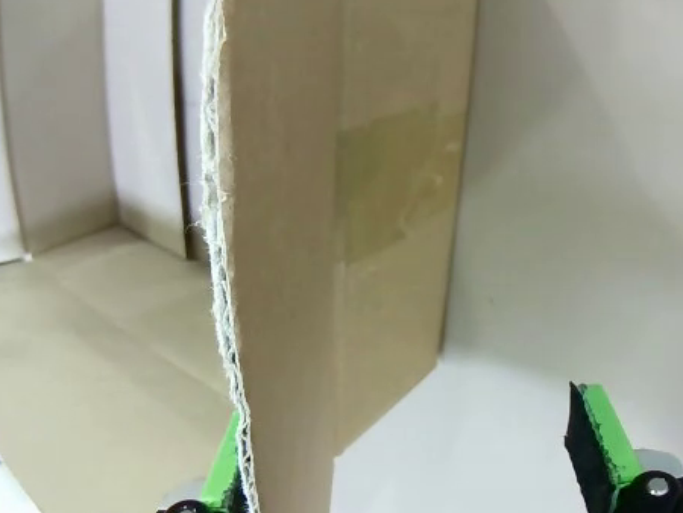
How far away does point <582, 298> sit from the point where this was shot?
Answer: 25.2 centimetres
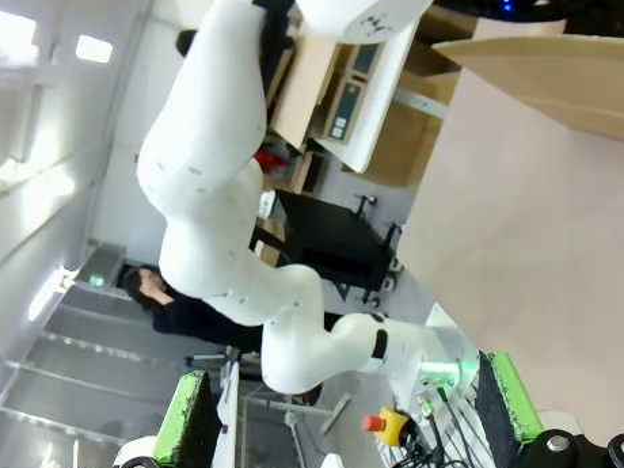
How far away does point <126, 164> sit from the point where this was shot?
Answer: 548.3 centimetres
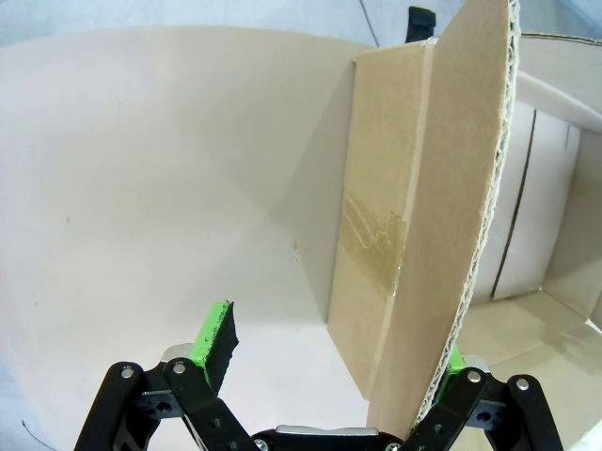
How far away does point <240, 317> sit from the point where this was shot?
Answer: 30.8 centimetres
